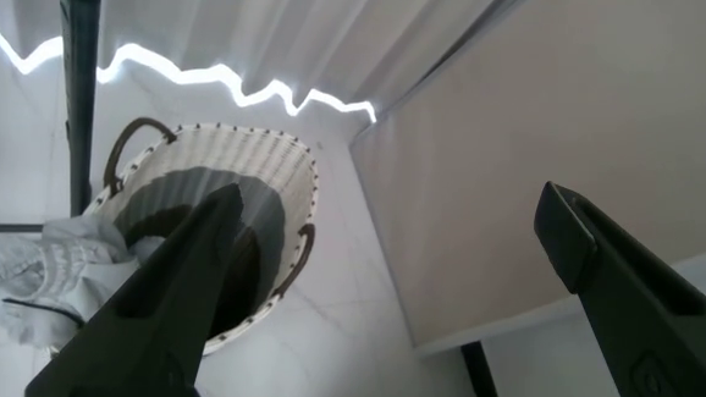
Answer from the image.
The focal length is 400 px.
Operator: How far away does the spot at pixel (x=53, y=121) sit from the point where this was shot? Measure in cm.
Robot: 101 cm
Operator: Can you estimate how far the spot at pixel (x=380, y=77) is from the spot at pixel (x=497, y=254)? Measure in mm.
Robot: 806 mm
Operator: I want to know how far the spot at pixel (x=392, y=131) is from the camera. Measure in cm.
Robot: 141 cm
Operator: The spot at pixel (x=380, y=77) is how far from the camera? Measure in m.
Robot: 1.51 m
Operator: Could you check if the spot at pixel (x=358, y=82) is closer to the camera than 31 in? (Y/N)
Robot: N
